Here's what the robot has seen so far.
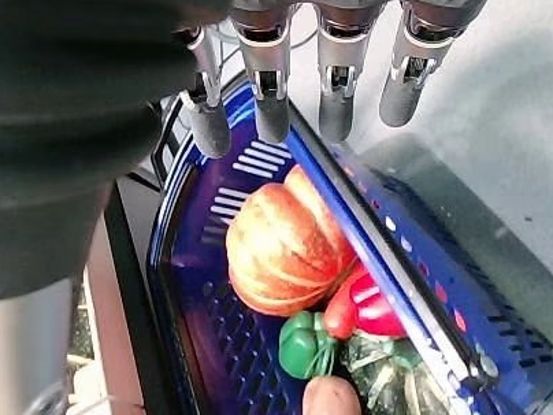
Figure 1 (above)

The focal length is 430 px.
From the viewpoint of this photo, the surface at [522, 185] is sixty centimetres away.
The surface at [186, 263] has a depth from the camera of sixty centimetres.
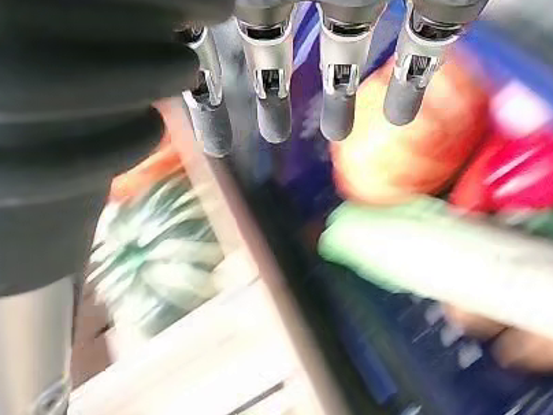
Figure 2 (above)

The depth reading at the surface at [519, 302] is thirty-eight centimetres.
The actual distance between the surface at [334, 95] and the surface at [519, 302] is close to thirty-two centimetres.
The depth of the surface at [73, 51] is five centimetres.
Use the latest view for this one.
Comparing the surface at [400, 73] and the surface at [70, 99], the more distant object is the surface at [400, 73].
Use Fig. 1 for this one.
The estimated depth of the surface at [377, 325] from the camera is forty-five centimetres.
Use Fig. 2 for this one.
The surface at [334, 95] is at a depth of seventeen centimetres.
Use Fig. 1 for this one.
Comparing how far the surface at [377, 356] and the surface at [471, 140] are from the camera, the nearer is the surface at [377, 356].
